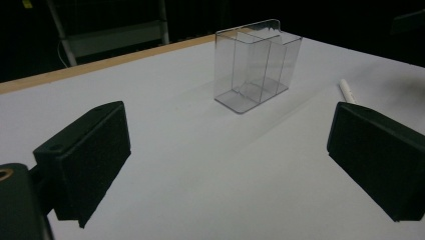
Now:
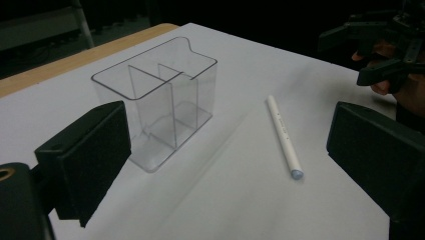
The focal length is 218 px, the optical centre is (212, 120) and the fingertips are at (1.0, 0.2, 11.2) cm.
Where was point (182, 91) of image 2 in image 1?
[275, 52]
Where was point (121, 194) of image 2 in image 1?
[217, 123]
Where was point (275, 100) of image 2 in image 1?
[347, 82]
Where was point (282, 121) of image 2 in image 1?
[353, 96]
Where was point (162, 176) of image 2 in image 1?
[248, 118]
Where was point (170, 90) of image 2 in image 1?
[269, 46]
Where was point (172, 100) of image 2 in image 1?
[268, 56]
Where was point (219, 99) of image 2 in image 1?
[293, 79]
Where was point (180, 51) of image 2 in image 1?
[272, 30]
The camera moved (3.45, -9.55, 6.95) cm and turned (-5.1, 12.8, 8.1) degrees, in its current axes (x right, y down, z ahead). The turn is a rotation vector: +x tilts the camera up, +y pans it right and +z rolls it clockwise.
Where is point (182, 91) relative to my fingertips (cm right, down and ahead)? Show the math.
Same point in image 1: (275, 52)
Lens distortion: small
Corrected for the turn = (275, 52) rotated by (5.1, -12.8, -8.1) degrees = (215, 28)
Shift in y = 28 − 91 = -63 px
Pixels from centre = 28 − 120 = -92 px
Depth = (focal length × move down − pixels from centre × move ahead) / shift = (218 × (-9.55) − (-92) × 6.95) / (-63) = (-2081.9 − (-639.4)) / (-63) = -1442.5 / (-63) = 22.9 cm
Right of the camera = (x − centre x) × depth / focal length = (182 − 212) × 22.9 / 218 = -3.2 cm
Down from the camera = (y − centre y) × depth / focal length = (91 − 120) × 22.9 / 218 = -3.0 cm
From the fingertips = (right, down, depth) − fingertips = (-3.2, -3.0, 22.9) − (1.0, 0.2, 11.2) = (-4.2, -3.2, 11.7) cm
Between the fingers? no
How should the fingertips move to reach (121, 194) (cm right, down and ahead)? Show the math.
Same point in image 1: (217, 123)
Lens distortion: small
Corrected for the turn = (217, 123) rotated by (5.1, -12.8, -8.1) degrees = (167, 106)
Shift in y = 106 − 194 = -88 px
Pixels from centre = 106 − 120 = -14 px
Depth = (focal length × move down − pixels from centre × move ahead) / shift = (218 × (-9.55) − (-14) × 6.95) / (-88) = (-2081.9 − (-97.3)) / (-88) = -1984.6 / (-88) = 22.6 cm
Right of the camera = (x − centre x) × depth / focal length = (121 − 212) × 22.6 / 218 = -9.4 cm
Down from the camera = (y − centre y) × depth / focal length = (194 − 120) × 22.6 / 218 = 7.7 cm
From the fingertips = (right, down, depth) − fingertips = (-9.4, 7.7, 22.6) − (1.0, 0.2, 11.2) = (-10.4, 7.5, 11.4) cm
Between the fingers? no
